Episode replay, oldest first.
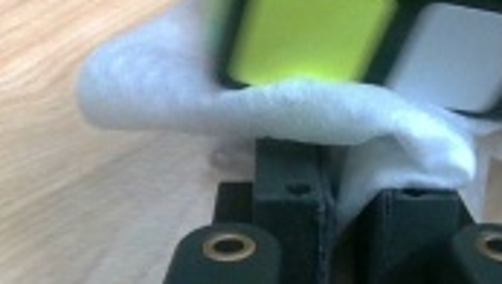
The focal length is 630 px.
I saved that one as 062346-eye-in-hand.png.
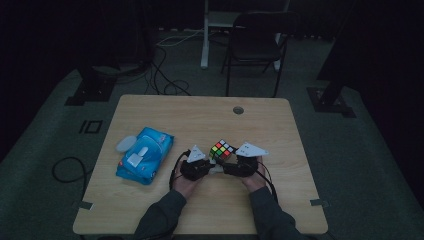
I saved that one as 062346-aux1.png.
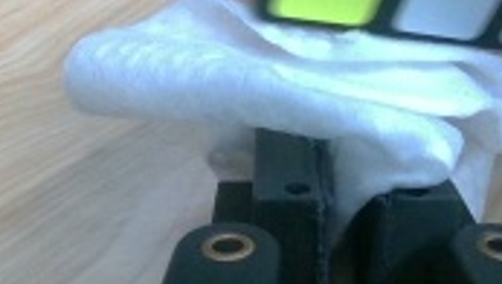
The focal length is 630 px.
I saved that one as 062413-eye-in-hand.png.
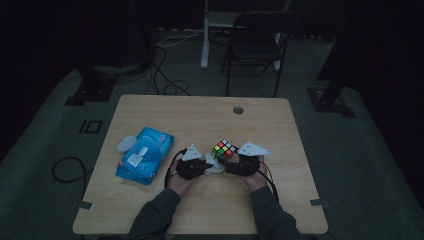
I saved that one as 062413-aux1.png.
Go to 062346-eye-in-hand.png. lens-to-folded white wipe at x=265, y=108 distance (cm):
9.0
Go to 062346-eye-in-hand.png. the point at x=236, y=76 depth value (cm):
9.0
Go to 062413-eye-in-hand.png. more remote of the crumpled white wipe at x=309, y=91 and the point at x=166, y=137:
point at x=166, y=137
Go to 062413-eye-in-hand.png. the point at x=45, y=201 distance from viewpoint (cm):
14.6
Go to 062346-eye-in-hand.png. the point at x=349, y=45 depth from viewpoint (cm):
8.7
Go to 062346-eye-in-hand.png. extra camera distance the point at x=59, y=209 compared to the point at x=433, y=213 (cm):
6.7
